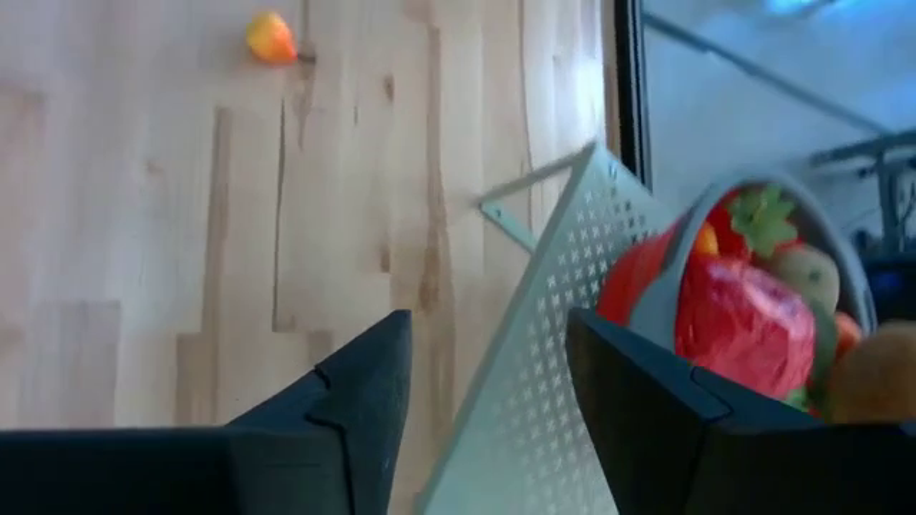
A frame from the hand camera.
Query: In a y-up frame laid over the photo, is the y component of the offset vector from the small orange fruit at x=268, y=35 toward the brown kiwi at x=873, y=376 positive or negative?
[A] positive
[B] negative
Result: [B]
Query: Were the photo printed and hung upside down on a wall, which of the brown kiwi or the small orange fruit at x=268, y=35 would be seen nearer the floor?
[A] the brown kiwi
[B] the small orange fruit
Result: [B]
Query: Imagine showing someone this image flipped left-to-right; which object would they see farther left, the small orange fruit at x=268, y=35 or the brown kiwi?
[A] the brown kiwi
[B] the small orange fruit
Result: [A]
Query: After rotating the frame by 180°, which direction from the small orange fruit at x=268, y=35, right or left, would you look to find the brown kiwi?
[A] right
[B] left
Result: [B]
